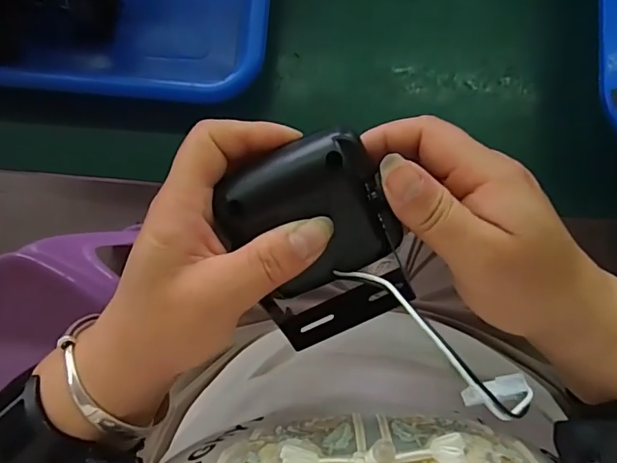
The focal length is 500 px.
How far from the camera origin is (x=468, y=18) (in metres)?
0.287

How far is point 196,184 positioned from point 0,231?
4.400 ft

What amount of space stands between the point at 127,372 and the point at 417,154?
0.510ft

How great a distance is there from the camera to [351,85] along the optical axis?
289 mm

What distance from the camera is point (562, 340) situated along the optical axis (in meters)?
0.215

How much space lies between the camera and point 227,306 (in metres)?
0.197

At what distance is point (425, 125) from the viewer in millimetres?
211

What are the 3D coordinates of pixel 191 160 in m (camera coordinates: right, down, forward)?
(-0.049, -0.030, 0.206)

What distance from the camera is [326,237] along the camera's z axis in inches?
8.14

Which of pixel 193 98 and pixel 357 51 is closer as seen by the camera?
pixel 193 98

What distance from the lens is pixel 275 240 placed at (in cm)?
20.0

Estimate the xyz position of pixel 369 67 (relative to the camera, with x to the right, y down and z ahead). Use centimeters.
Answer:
(3.6, -9.8, 28.9)

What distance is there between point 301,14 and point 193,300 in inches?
7.59

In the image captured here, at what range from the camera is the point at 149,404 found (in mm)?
235

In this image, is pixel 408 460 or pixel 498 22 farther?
pixel 498 22

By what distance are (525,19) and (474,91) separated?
5.5cm

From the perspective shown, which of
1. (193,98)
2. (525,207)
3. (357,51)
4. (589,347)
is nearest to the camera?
(525,207)

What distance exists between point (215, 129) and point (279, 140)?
0.028 meters

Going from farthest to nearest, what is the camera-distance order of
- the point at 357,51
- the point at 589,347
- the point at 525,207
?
the point at 357,51
the point at 589,347
the point at 525,207

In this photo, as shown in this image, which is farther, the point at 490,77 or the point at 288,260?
the point at 490,77

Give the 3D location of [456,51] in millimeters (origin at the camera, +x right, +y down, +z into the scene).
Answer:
(87, -107, 286)

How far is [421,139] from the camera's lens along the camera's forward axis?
0.692ft
